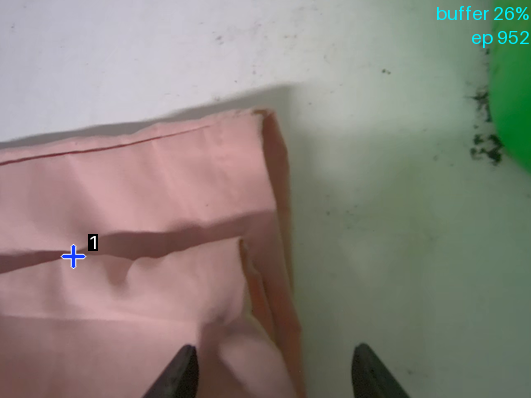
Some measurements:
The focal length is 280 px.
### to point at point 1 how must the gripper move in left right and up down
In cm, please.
left by 8.4 centimeters; up by 1.4 centimeters

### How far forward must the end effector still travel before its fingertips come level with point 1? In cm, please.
approximately 3.5 centimeters

